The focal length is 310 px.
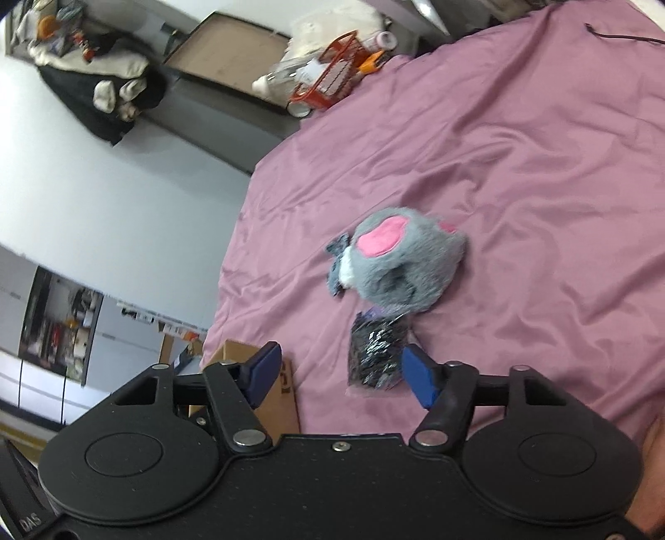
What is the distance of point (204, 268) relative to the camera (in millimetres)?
1485

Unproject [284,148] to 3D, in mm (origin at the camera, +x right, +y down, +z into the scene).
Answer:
(-127, -279, 641)

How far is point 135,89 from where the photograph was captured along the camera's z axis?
2.787 ft

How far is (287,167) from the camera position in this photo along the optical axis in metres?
0.587

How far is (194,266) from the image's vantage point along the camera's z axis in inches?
57.12

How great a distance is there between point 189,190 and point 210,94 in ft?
2.884

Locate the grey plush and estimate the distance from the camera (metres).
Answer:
[398,257], 0.217 metres

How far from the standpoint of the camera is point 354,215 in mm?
382

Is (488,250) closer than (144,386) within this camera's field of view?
No

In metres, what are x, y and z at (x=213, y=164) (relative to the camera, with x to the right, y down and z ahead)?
(-0.703, -0.603, 1.527)

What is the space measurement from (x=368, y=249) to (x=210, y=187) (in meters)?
1.539

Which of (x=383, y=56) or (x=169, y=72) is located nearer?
(x=383, y=56)

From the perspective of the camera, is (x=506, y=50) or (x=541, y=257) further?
(x=506, y=50)

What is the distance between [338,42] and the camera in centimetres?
57.6

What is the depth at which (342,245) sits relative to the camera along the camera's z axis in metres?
0.351

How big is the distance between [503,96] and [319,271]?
0.299 metres

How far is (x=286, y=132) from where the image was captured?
2.500 ft

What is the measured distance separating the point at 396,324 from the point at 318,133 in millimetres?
434
